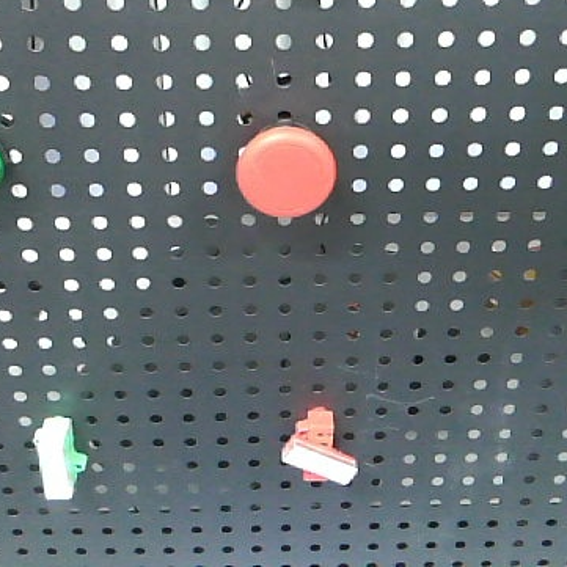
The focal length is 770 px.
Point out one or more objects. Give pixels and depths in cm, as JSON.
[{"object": "red base white knob", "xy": [314, 434], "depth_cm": 37.5}, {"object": "green base white knob", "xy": [57, 432], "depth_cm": 37.2}, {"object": "black perforated pegboard panel", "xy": [165, 189], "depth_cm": 32.5}]
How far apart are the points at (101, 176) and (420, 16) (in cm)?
14.4
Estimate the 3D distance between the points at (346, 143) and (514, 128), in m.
0.069
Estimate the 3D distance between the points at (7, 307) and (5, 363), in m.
0.033
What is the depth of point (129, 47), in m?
0.298
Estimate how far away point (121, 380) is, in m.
0.368
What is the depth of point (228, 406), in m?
0.376
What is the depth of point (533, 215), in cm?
33.8
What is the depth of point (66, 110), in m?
0.307
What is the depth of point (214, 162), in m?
0.321
